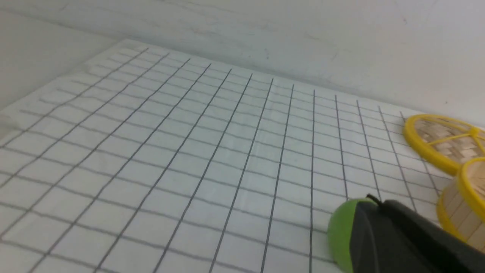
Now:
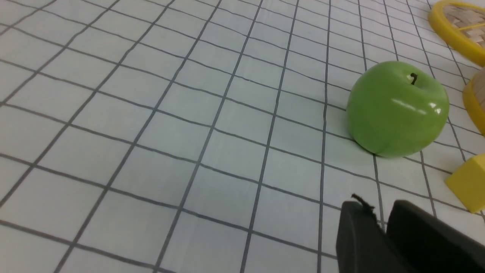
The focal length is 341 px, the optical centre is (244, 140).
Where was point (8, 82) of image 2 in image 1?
[52, 235]
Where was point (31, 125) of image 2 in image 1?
out of view
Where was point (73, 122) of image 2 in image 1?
[102, 267]
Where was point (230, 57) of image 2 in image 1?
[229, 192]
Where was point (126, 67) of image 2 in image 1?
[144, 212]
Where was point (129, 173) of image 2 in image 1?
out of view
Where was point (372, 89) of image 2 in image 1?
[343, 222]
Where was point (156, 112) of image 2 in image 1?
[167, 250]
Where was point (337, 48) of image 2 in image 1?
[320, 173]
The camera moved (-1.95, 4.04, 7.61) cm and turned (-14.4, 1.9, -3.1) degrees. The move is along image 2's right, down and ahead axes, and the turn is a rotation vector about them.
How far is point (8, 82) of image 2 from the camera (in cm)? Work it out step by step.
In image 1: (52, 235)
Lens distortion: small
Without the rotation = (52, 235) rotated by (14.4, -1.9, 3.1) degrees = (41, 137)
Parallax in y = 137 - 82 = 55 px
Pixels from centre = 137 - 140 = -3 px
Depth = (focal length * move down - pixels from centre * move ahead) / parallax = (341 * 4.04 - (-3) * 7.61) / 55 = (1377.64 - (-22.83)) / 55 = 1400.47 / 55 = 25.5 cm
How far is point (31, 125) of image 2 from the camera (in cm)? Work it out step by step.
In image 1: out of view, so can't triangulate
Depth by eye: about 24.0 cm
